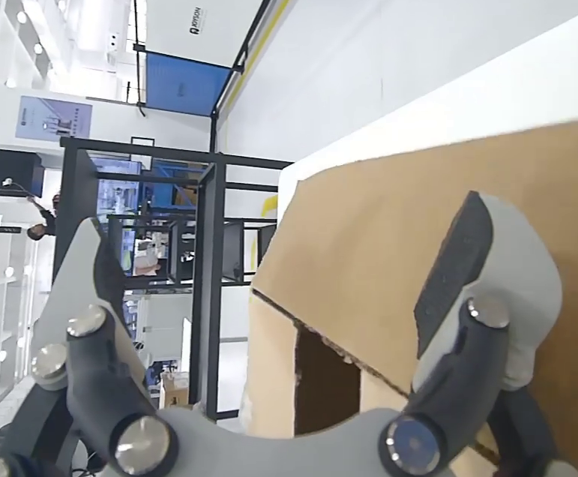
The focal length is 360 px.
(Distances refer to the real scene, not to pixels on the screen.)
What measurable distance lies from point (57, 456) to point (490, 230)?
0.105m

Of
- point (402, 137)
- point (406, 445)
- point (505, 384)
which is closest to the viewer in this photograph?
point (406, 445)

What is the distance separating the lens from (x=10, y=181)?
3.290 metres

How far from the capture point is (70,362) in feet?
0.250

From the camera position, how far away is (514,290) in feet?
0.255

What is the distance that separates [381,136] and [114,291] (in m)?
0.406

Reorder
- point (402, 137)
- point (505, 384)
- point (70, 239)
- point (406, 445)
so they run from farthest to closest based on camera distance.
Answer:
point (70, 239) > point (402, 137) > point (505, 384) > point (406, 445)

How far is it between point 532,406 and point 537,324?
1.8 centimetres

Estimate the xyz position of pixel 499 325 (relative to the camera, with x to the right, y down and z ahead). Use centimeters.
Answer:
(4.2, 1.8, 7.2)

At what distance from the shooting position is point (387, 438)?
0.058 m

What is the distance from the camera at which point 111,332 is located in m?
0.081

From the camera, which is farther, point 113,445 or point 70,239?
point 70,239

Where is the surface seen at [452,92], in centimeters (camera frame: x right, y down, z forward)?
(16.0, -13.8, 32.7)

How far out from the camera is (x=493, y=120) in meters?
0.283

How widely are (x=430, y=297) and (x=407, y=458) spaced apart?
46 mm

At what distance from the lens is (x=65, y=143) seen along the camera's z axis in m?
0.733

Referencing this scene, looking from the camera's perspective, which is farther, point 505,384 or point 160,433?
point 505,384

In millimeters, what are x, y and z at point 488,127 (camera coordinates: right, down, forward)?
(170, -90, 288)

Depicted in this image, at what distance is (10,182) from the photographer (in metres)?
3.290

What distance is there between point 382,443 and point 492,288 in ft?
0.134

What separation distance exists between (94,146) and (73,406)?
2.641 feet

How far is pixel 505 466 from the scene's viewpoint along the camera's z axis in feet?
0.255

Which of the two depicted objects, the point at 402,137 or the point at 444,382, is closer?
the point at 444,382
